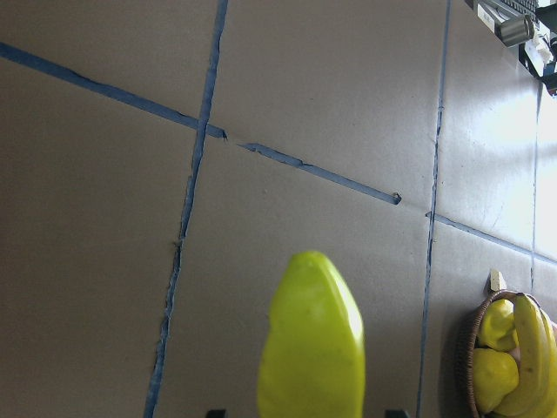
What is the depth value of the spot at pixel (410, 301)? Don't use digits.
fifty-six centimetres
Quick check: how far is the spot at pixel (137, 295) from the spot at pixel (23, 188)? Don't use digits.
eleven centimetres
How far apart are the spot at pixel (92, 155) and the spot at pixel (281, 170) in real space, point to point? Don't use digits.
nineteen centimetres
